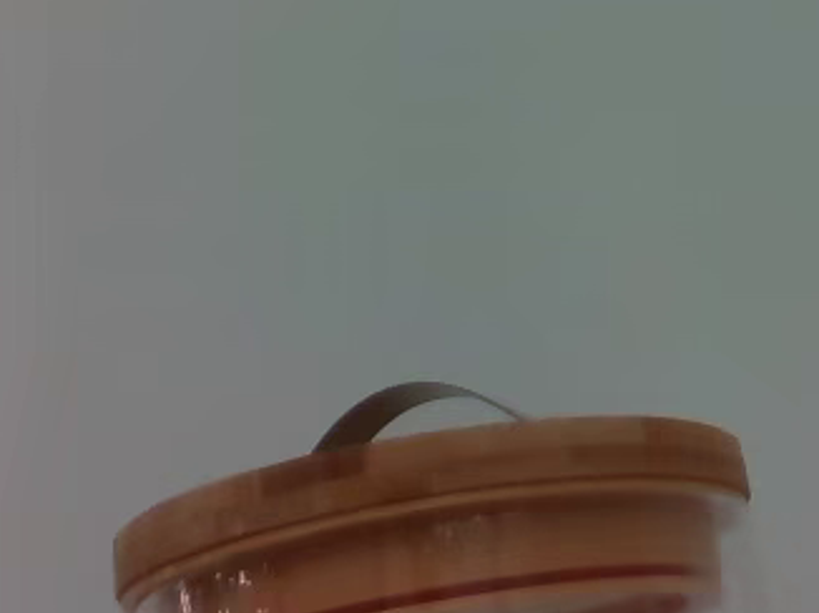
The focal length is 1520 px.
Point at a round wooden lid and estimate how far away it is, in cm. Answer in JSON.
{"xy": [345, 488], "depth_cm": 30.0}
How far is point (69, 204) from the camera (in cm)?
55.8
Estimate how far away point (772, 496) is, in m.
0.447
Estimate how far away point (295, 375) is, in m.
0.513
